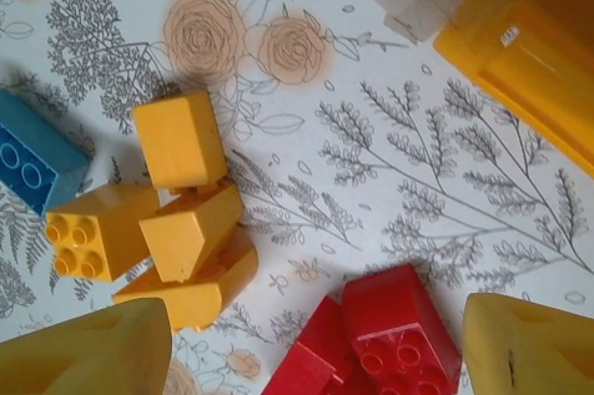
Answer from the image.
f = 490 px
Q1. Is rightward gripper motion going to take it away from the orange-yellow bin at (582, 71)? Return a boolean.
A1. false

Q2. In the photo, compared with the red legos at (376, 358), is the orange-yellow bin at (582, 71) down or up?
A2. up

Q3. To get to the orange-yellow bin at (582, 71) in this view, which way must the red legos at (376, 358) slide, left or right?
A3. right

